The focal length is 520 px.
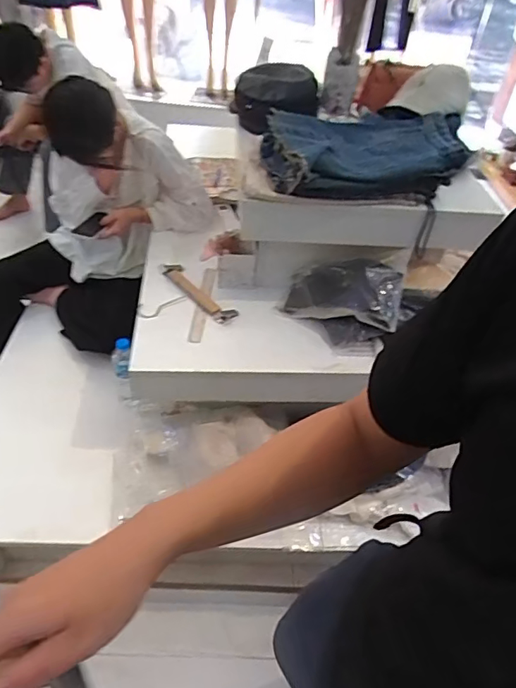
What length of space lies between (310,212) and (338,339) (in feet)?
0.98

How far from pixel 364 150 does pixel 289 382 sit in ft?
1.78

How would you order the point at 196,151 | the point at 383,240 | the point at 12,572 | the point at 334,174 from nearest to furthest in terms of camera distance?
the point at 334,174
the point at 383,240
the point at 12,572
the point at 196,151

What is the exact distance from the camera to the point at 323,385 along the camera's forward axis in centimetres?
118.2

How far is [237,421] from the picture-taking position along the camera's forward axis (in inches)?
49.51

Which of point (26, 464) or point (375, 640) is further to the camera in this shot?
point (26, 464)

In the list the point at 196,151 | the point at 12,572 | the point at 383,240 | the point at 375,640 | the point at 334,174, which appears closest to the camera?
the point at 375,640

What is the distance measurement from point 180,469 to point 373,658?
32.14 inches

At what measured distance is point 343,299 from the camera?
119.3 centimetres

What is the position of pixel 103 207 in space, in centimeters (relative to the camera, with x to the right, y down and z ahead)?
(-45.1, -39.9, 151.4)

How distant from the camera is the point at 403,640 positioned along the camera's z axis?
0.37 meters

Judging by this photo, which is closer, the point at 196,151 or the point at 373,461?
the point at 373,461

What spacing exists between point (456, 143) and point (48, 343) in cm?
122.6

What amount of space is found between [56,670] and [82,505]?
3.113 ft

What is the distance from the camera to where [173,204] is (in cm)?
153.7

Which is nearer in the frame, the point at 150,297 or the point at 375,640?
the point at 375,640

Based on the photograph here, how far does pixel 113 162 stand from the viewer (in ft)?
4.29

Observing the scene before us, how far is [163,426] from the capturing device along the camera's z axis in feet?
4.06

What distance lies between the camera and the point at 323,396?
120.8cm

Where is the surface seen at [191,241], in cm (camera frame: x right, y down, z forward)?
(-19.1, -29.3, 148.0)

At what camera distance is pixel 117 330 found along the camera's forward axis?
4.910 feet

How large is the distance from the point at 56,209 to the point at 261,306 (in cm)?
74.2

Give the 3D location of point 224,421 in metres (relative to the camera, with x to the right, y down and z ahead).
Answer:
(-0.083, 0.191, 1.278)
